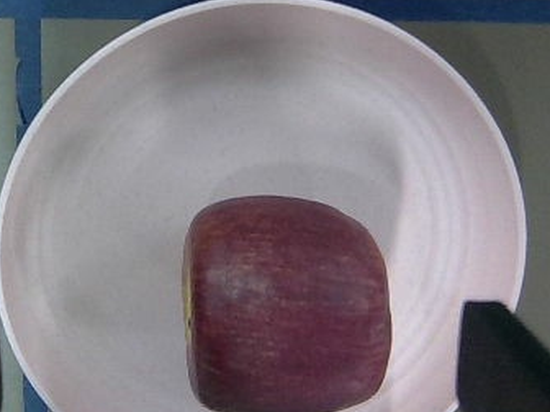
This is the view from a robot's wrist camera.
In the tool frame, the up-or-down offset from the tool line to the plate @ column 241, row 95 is 0.026 metres up.
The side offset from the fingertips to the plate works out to 0.012 metres to the right.
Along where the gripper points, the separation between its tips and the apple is 0.066 metres.
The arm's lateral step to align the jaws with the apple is 0.021 metres to the right.
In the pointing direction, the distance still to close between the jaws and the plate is 0.142 metres.
